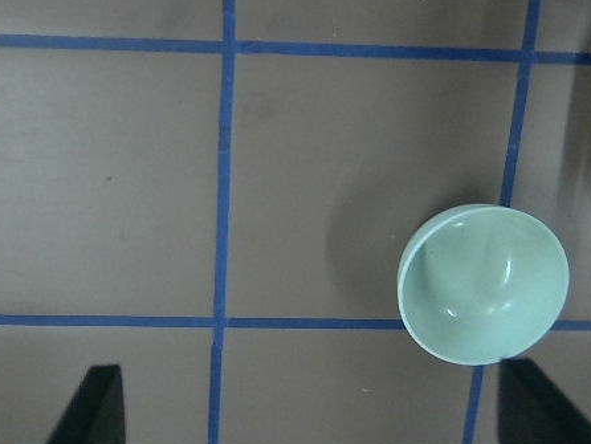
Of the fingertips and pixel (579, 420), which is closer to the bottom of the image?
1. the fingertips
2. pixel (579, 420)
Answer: 2
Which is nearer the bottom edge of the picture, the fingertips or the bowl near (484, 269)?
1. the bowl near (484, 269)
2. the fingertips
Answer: 2
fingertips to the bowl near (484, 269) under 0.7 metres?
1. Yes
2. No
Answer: 1
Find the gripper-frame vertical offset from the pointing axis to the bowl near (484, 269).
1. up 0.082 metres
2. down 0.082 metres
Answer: 2
